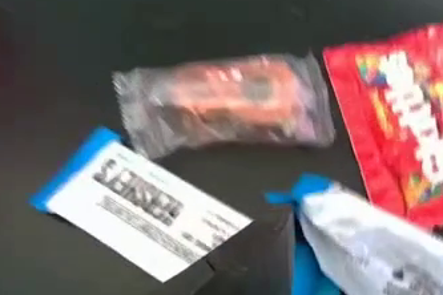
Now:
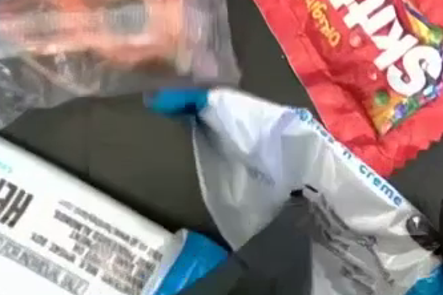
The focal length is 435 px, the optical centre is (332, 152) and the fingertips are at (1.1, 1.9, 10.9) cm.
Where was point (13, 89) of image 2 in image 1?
[177, 130]
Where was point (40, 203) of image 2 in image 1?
[189, 211]
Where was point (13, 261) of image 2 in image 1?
[169, 250]
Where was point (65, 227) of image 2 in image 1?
[209, 230]
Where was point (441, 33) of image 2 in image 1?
out of view
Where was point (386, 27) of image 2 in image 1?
[427, 131]
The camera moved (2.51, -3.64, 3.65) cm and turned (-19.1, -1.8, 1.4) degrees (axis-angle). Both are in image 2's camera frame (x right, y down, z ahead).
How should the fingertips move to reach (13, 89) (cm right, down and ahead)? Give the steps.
Match in image 1: (177, 130)
Lens distortion: small
Corrected for the turn = (177, 130) rotated by (19.1, 1.8, -1.4) degrees = (179, -19)
Shift in x = 179 - 13 = 166 px
Pixels from centre = 179 - 332 = -153 px
Depth = (focal length · move right - pixels from centre · move ahead) / shift = (435 · 2.51 - (-153) · 3.65) / 166 = (1091.85 - (-558.45)) / 166 = 1650.3 / 166 = 9.9 cm
Right of the camera = (x - centre x) · depth / focal length = (13 - 332) · 9.9 / 435 = -7.3 cm
Down from the camera = (y - centre y) · depth / focal length = (89 - 152) · 9.9 / 435 = -1.4 cm
Offset = (right, down, depth) - fingertips = (-7.3, -1.4, 9.9) - (1.1, 1.9, 10.9) = (-8.4, -3.3, -1.0) cm
If I closed now, would that point be between the fingertips? no
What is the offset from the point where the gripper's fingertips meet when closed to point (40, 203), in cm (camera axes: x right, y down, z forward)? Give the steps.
Match in image 1: (189, 211)
Lens distortion: small
Corrected for the turn = (189, 211) rotated by (19.1, 1.8, -1.4) degrees = (203, 68)
Shift in x = 203 - 40 = 163 px
Pixels from centre = 203 - 332 = -129 px
Depth = (focal length · move right - pixels from centre · move ahead) / shift = (435 · 2.51 - (-129) · 3.65) / 163 = (1091.85 - (-470.85)) / 163 = 1562.7 / 163 = 9.6 cm
Right of the camera = (x - centre x) · depth / focal length = (40 - 332) · 9.6 / 435 = -6.4 cm
Down from the camera = (y - centre y) · depth / focal length = (203 - 152) · 9.6 / 435 = 1.1 cm
Offset = (right, down, depth) - fingertips = (-6.4, 1.1, 9.6) - (1.1, 1.9, 10.9) = (-7.5, -0.8, -1.3) cm
If I closed now, would that point be between the fingertips? no
